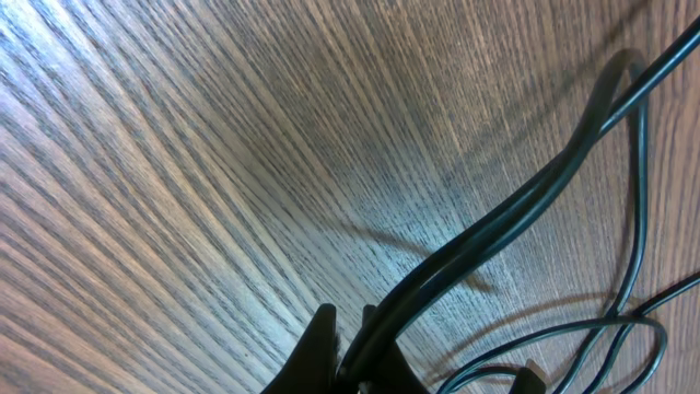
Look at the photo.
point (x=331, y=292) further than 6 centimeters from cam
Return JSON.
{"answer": true}
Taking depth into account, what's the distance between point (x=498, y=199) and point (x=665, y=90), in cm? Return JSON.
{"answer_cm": 6}
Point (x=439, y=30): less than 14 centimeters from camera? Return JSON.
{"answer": true}
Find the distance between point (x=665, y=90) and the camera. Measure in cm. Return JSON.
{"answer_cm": 10}
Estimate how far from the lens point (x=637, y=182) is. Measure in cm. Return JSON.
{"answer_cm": 12}
